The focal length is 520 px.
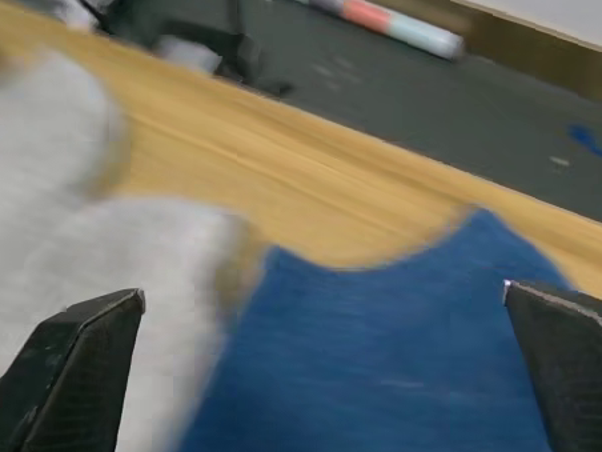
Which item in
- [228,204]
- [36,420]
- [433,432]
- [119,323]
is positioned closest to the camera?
[36,420]

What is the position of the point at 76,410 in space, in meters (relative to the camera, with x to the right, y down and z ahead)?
(-0.031, 0.025, 0.070)

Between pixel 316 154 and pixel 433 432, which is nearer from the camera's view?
pixel 433 432

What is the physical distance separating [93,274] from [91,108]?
0.241 feet

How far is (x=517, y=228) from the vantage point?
16.6 centimetres

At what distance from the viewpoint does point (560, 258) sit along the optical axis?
0.526 ft

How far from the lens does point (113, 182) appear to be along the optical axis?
182 mm

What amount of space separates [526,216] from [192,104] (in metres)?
0.127

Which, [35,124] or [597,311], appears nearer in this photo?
[597,311]

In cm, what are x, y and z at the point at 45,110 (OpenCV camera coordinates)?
(-9.8, -4.4, 19.6)

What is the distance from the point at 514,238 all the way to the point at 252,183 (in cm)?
8.7

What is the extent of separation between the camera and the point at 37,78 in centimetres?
20.7

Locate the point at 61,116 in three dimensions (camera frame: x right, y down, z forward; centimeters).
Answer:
(-9.1, -4.1, 19.5)

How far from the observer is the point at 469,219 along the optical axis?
0.168 m

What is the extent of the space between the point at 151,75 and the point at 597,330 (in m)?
0.189

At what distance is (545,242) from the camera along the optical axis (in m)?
0.163

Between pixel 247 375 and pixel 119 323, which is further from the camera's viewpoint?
pixel 247 375

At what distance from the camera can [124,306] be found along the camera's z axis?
9.3 centimetres

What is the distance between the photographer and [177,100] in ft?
0.674

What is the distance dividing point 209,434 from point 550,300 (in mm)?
88

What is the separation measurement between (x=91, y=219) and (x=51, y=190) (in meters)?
0.022

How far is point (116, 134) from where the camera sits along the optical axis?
19.4 centimetres

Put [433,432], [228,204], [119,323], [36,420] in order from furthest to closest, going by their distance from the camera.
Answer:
[228,204] > [433,432] > [119,323] > [36,420]
